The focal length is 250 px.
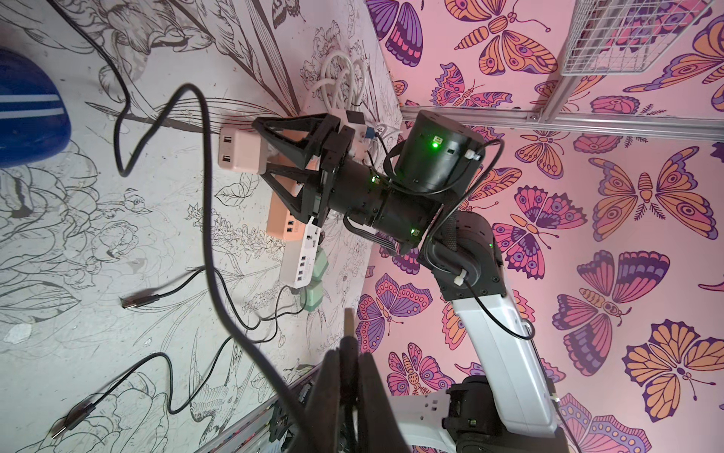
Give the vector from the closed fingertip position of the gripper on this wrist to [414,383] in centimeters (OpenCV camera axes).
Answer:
(19.1, 39.7, 65.6)

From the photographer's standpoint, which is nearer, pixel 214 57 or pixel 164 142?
pixel 164 142

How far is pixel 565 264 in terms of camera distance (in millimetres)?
654

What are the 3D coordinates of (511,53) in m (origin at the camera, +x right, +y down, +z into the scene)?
(0.349, -0.342, 0.549)

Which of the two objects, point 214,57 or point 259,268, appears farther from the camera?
point 259,268

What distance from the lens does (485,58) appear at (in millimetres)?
580

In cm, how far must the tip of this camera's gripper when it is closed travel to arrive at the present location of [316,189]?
19.1

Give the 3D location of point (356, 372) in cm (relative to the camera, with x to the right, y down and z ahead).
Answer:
(0.2, 4.5, 8.2)

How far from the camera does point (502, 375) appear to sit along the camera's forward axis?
27.6 centimetres

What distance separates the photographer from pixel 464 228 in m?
0.260

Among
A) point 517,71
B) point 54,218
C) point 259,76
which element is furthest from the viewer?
point 517,71

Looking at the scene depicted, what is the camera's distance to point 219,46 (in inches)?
9.79

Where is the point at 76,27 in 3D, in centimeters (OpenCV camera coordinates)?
(-17.6, -11.7, 16.3)

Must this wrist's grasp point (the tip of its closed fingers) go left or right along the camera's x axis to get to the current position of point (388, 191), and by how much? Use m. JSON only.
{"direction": "right", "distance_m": 0.039}

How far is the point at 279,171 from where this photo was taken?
0.316 meters

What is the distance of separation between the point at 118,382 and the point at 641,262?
3.194 feet

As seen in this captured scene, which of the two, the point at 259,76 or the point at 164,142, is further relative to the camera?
the point at 259,76

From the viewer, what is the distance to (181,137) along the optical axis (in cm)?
23.3

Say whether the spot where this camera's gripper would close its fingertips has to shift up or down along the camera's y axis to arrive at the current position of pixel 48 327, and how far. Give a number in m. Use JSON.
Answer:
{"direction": "down", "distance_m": 0.019}

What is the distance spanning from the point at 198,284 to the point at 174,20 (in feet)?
0.757

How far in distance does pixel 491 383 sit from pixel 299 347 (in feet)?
1.138

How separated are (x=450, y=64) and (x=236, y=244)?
0.630m

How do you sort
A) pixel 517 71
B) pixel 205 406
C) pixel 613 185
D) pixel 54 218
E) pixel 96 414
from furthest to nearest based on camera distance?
1. pixel 613 185
2. pixel 517 71
3. pixel 205 406
4. pixel 96 414
5. pixel 54 218

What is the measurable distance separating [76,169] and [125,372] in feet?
0.557

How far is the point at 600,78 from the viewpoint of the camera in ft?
1.792

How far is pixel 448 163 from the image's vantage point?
0.723 ft

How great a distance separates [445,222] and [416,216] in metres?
0.028
